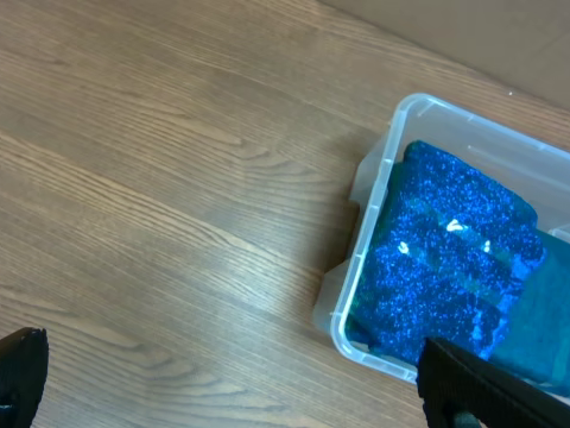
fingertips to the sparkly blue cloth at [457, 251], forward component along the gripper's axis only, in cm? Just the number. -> 24.7
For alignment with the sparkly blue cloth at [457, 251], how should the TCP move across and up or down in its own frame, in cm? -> right 21.9 and down 12.2
